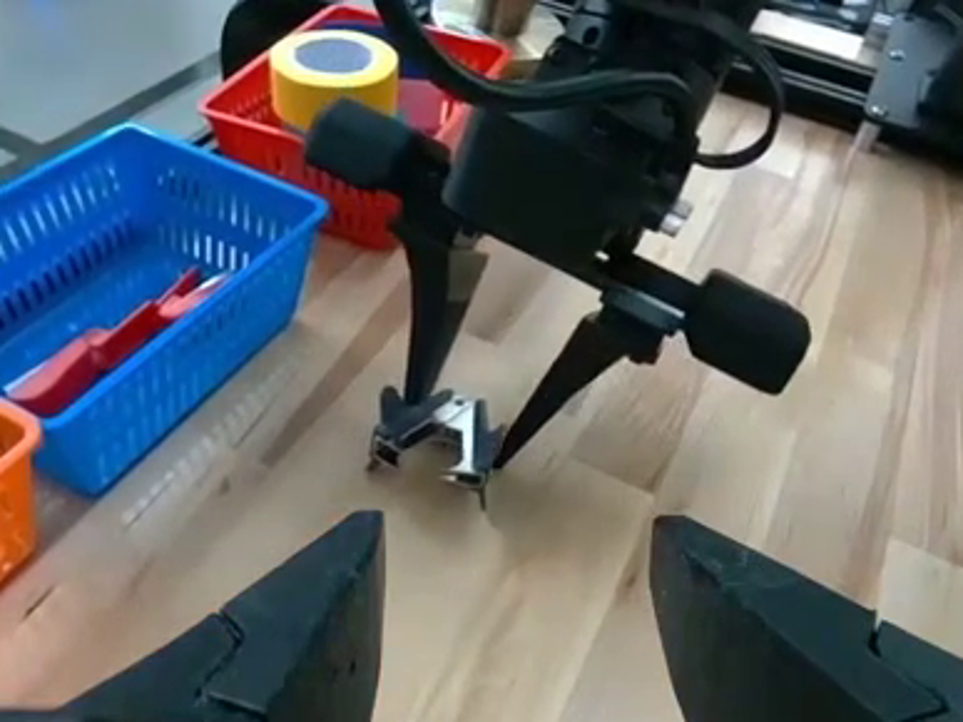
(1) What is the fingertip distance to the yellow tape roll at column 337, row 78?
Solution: Roughly 32.1 centimeters.
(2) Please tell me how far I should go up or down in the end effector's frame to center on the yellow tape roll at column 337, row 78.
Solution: Up by 8.0 centimeters.
